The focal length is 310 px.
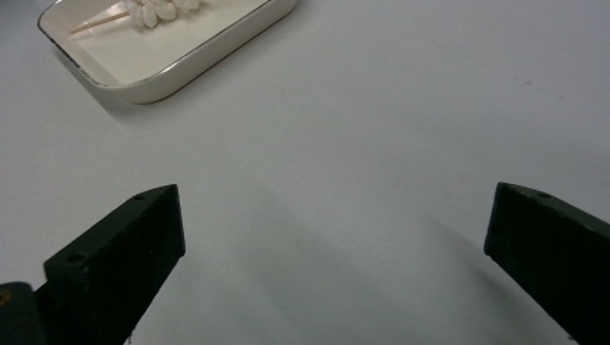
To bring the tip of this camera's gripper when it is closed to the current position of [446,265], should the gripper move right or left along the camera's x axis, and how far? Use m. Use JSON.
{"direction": "right", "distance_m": 0.039}

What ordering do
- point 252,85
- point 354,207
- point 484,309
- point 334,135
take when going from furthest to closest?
point 252,85, point 334,135, point 354,207, point 484,309

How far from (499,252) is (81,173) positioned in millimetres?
179

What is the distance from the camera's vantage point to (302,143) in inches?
5.63

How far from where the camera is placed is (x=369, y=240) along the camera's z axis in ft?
0.369

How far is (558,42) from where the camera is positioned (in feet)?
0.513

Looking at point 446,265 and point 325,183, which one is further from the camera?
point 325,183

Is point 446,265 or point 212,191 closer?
point 446,265

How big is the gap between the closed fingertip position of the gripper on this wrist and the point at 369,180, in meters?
0.023

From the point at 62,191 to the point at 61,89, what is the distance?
0.088 metres

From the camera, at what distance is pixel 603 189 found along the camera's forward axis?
11.1 centimetres

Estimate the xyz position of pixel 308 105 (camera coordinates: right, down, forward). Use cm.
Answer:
(0.2, -3.3, 15.6)

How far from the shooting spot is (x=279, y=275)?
11.0 cm

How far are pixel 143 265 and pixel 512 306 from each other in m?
0.105

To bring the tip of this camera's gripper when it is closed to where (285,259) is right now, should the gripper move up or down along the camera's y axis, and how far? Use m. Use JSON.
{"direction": "down", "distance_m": 0.025}

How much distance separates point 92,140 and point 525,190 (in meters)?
0.191

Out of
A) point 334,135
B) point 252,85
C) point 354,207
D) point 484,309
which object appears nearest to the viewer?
point 484,309

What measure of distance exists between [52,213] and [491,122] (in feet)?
0.654

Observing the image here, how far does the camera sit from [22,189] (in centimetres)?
15.2

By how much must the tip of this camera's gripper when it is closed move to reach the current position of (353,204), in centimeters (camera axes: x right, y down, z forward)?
(1.0, 0.6, 0.9)

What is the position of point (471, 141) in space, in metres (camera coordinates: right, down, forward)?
(0.070, -0.013, 0.130)

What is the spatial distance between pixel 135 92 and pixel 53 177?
0.058m

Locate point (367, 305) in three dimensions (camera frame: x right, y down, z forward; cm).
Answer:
(2.0, 4.3, 10.0)

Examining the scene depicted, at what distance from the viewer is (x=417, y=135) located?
0.136 metres

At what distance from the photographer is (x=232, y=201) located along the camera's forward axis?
5.13 inches

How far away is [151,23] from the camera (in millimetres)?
219

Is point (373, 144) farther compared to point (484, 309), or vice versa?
point (373, 144)
